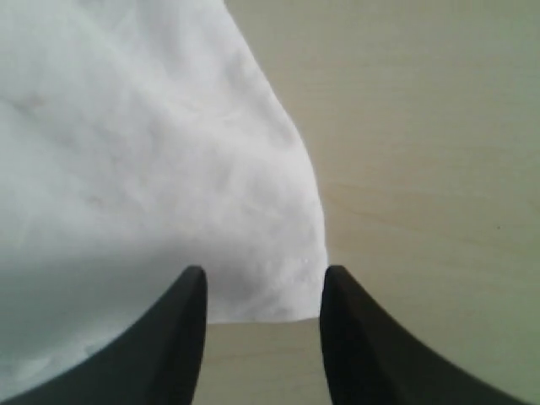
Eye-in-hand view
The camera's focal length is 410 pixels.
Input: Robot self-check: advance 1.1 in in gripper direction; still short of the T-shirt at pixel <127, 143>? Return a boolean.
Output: true
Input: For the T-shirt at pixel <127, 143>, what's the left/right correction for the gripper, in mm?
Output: 51 mm to the left
